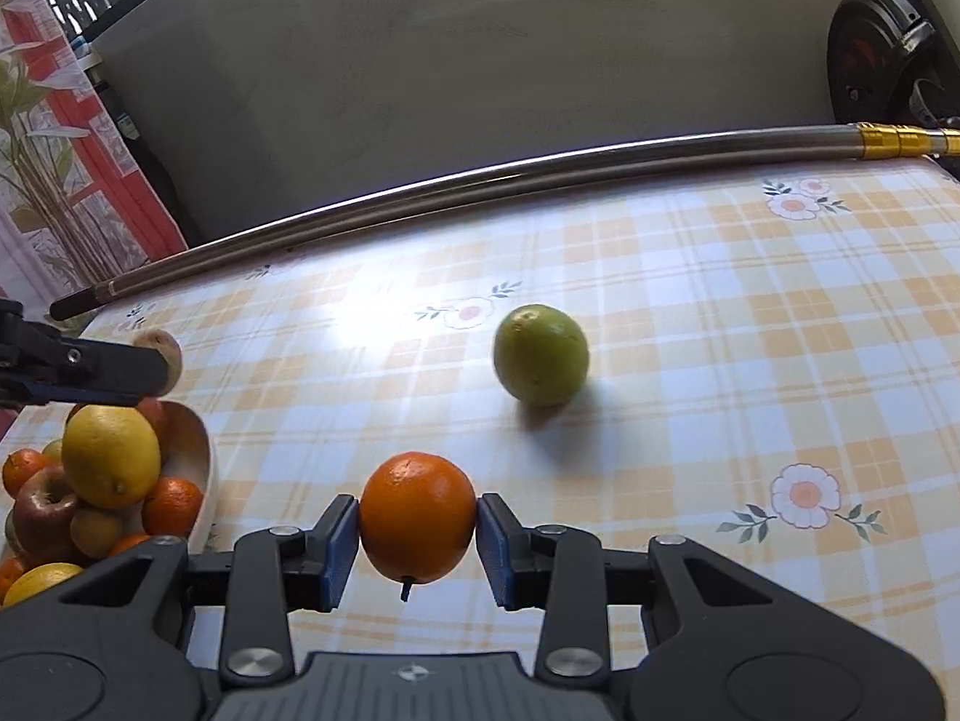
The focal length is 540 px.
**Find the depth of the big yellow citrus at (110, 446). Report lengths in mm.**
~236 mm

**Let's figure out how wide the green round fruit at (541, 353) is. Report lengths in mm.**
~44 mm

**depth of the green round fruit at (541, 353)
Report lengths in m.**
~0.230 m

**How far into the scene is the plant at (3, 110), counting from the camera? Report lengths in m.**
~0.685 m

